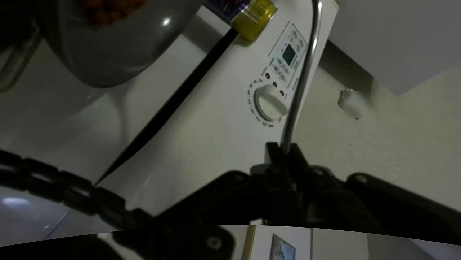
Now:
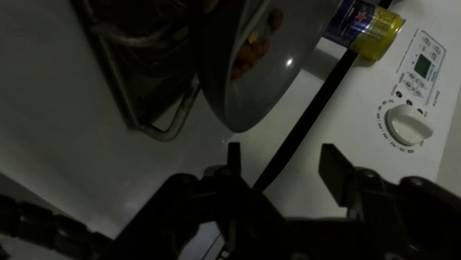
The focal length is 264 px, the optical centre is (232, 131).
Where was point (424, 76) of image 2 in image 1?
[289, 64]
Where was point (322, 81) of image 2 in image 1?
[204, 53]
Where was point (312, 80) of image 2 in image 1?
[194, 51]
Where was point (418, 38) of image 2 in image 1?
[288, 30]
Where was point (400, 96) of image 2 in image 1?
[268, 77]
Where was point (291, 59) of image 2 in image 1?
[168, 19]
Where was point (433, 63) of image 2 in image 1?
[297, 54]
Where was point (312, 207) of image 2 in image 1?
[179, 173]
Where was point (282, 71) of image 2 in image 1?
[158, 29]
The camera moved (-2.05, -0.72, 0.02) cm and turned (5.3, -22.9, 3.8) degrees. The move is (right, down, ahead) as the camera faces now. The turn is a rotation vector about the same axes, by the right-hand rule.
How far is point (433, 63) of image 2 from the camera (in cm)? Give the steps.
In image 1: (297, 54)
Lens distortion: small
Corrected for the turn = (297, 54) rotated by (-5.3, 22.9, -3.8) degrees = (419, 59)
Disparity in x = 419 - 433 = -14 px
Pixels from centre = 419 - 232 = 187 px
Depth = (focal length * move right - pixels from centre * move ahead) / disparity = (264 * (-2.05) - 187 * 0.02) / (-14) = (-541.2 - 3.74) / (-14) = -544.94 / (-14) = 38.9 cm
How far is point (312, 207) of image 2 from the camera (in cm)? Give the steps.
In image 1: (179, 173)
Lens distortion: small
Corrected for the turn = (179, 173) rotated by (-5.3, 22.9, -3.8) degrees = (290, 199)
Disparity in x = 290 - 312 = -22 px
Pixels from centre = 290 - 232 = 58 px
Depth = (focal length * move right - pixels from centre * move ahead) / disparity = (264 * (-2.05) - 58 * 0.02) / (-22) = (-541.2 - 1.16) / (-22) = -542.36 / (-22) = 24.7 cm
